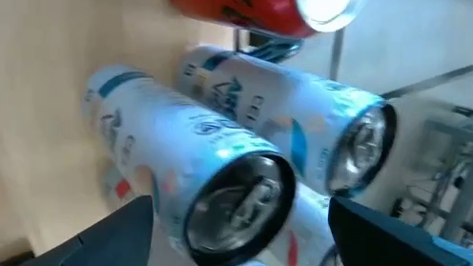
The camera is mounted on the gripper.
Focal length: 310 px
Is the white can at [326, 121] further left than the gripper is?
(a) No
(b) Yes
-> (a) No
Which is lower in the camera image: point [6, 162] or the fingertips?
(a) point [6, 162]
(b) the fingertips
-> (b) the fingertips
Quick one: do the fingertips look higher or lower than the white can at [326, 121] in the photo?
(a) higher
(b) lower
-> (b) lower
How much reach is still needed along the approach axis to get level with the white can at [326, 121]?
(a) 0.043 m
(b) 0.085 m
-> (a) 0.043 m
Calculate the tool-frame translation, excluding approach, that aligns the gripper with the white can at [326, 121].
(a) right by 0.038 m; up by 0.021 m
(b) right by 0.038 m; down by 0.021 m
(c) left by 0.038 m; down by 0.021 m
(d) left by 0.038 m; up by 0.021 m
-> (a) right by 0.038 m; up by 0.021 m
